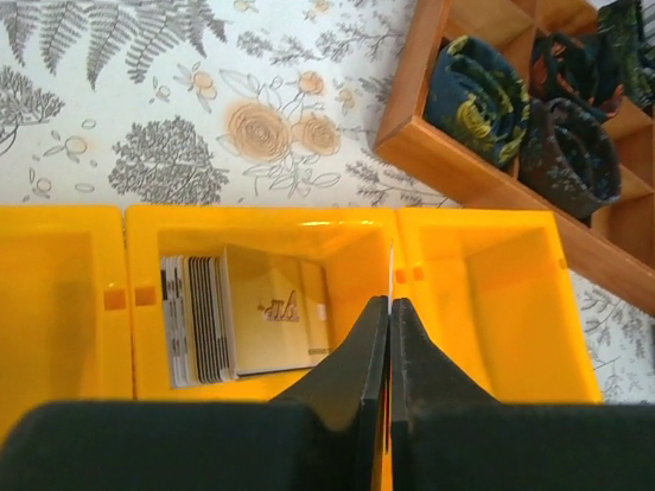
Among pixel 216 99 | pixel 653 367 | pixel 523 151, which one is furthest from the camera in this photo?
pixel 653 367

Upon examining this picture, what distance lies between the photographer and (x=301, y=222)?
22.5 centimetres

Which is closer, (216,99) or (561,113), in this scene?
(216,99)

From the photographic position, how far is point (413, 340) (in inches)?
4.15

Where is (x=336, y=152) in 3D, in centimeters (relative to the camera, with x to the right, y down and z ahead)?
(0.7, -6.2, 34.2)

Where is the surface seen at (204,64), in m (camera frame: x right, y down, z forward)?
(-0.072, -0.108, 0.317)

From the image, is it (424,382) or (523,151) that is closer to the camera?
(424,382)

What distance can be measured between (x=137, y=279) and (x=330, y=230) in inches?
3.34

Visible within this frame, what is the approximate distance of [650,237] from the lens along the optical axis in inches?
16.26

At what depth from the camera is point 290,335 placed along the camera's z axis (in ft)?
0.826

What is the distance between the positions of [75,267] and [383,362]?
0.572 ft

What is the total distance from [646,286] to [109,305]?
1.353ft

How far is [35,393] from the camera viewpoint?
23.4 cm

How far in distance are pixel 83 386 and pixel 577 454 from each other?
0.248 meters

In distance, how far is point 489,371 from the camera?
34.2 cm

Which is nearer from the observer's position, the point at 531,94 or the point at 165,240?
the point at 165,240

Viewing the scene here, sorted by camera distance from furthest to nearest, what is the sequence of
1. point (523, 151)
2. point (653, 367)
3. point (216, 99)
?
point (653, 367) → point (523, 151) → point (216, 99)

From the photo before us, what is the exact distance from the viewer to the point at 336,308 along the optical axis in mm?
288

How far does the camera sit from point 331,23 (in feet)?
1.222

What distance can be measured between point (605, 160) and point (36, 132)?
14.82 inches

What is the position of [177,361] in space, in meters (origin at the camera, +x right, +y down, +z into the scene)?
(-0.059, 0.046, 0.213)

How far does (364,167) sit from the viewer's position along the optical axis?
0.349 meters

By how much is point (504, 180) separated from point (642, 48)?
0.247 meters
